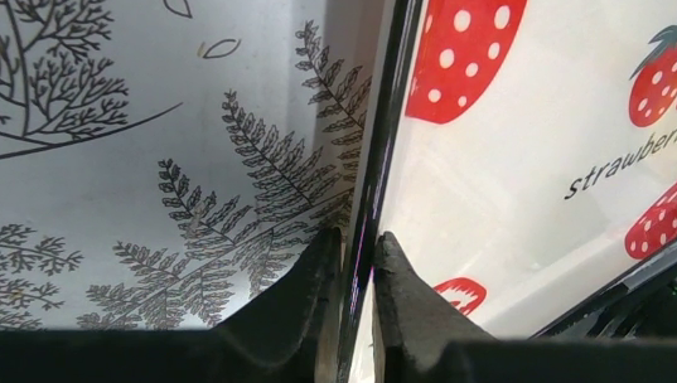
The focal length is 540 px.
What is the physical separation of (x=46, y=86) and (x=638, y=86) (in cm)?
19.8

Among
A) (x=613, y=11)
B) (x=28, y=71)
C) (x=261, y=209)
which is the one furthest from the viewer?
(x=613, y=11)

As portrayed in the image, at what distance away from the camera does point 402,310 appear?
0.289 ft

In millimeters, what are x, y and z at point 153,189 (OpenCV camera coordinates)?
(-36, 0, 107)

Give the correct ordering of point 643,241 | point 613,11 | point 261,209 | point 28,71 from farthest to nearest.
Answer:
point 643,241 → point 613,11 → point 261,209 → point 28,71

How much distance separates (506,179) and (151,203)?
0.121m

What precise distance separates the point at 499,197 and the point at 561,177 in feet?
0.124

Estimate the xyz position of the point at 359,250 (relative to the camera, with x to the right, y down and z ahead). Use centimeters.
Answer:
(0.6, 1.5, 14.1)

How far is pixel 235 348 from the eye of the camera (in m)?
0.035

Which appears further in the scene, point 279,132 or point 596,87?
point 596,87

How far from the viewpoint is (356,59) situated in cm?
11.5

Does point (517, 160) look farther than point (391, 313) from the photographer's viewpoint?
Yes

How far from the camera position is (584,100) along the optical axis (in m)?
0.181

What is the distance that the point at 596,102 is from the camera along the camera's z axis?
18.7 cm

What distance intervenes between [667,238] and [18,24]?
435 millimetres

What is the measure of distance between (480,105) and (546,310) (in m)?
0.217

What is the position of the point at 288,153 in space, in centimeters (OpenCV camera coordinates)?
(-1.1, -0.9, 12.1)

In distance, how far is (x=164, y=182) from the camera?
0.107 metres

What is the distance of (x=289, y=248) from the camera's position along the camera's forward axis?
0.144 m

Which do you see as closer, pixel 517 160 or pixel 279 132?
pixel 279 132

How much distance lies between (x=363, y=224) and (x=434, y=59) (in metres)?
0.044

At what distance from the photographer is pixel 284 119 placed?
11.4 cm

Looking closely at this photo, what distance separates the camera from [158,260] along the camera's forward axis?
120 mm
